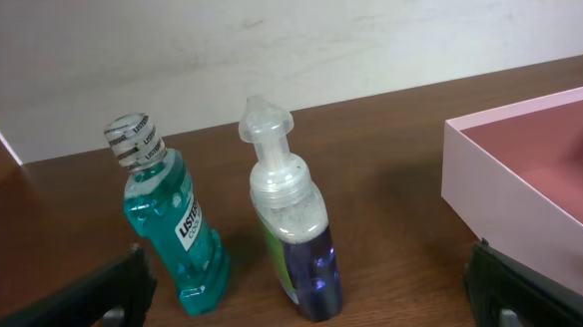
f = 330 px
Tell me if the mouthwash bottle located at [163, 210] is further right than the fingers. Yes or no?
No
What's the remaining forward stroke to the mouthwash bottle located at [163, 210] (inches)?
4.6
